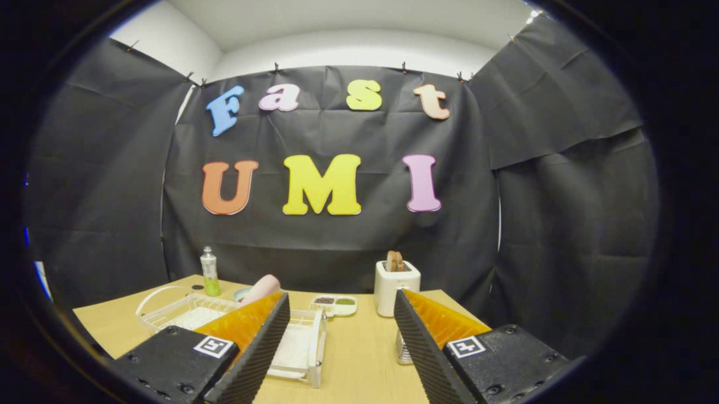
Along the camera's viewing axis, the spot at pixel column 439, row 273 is 93.2 centimeters out.
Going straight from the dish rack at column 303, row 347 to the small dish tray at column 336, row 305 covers 30.6 centimeters.
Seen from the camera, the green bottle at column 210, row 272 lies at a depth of 60.4 centimeters.
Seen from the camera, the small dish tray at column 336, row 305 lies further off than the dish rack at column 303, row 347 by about 30.0 centimeters.
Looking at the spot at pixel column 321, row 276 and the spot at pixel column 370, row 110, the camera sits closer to the spot at pixel column 321, row 276.
